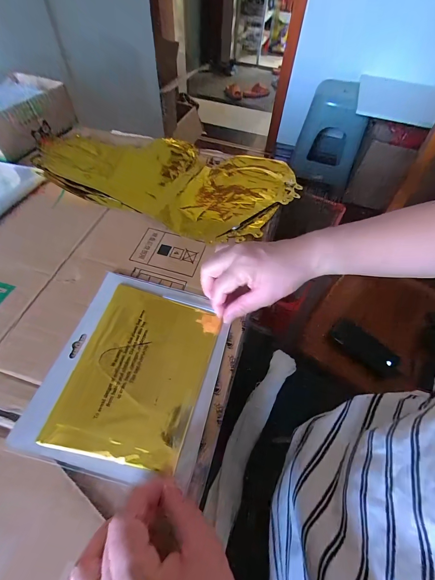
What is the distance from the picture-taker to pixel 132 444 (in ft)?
0.771

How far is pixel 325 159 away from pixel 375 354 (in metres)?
1.515

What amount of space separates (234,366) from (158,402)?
0.085 meters

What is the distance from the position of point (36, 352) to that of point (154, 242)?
7.57 inches

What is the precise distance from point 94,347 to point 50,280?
0.380ft

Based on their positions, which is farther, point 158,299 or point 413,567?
point 158,299

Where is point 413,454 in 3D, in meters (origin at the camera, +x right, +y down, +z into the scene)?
(0.139, 0.117, 0.189)

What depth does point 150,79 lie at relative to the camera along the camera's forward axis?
1047mm

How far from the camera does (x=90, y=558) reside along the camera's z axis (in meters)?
0.176

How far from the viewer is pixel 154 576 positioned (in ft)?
0.498

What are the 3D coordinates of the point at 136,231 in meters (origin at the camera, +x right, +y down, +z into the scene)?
(-0.116, -0.085, 0.384)

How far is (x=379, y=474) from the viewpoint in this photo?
0.216 m

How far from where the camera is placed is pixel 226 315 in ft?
0.976

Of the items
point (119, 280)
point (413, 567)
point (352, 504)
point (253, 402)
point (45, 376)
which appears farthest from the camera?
point (253, 402)

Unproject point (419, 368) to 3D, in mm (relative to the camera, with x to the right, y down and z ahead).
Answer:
(445, 173, 587)

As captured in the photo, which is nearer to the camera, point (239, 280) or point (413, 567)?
point (413, 567)

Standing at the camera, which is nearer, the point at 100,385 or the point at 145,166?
the point at 100,385

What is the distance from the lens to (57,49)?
642mm

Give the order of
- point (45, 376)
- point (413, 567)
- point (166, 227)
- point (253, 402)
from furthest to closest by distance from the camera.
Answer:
1. point (253, 402)
2. point (166, 227)
3. point (45, 376)
4. point (413, 567)

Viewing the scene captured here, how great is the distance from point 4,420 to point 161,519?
171mm

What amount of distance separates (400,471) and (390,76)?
192.0 cm

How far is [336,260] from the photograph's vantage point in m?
0.286

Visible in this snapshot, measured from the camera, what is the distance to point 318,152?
1.731 meters
